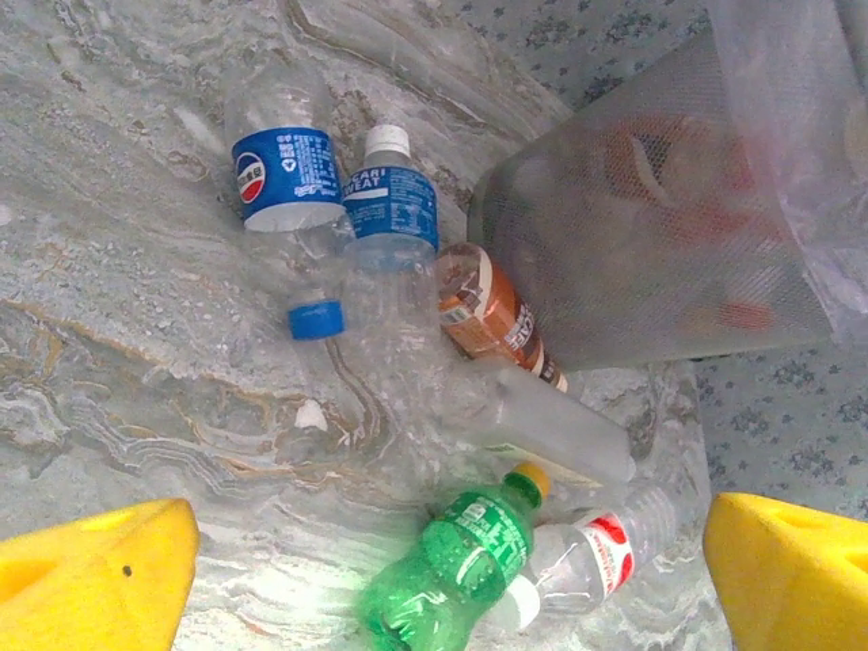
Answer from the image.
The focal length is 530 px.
**Question:** Sorting by position in the frame with the highest in the image listed first, which of the green bottle seen at (423, 604) or the small white scrap seen at (308, 417) comes first?
**Answer:** the small white scrap

**Question:** If objects were handed over in order from the top of the image to the bottom, which of the small white scrap seen at (308, 417) or the green bottle seen at (423, 604) would be handed over last?
**Answer:** the green bottle

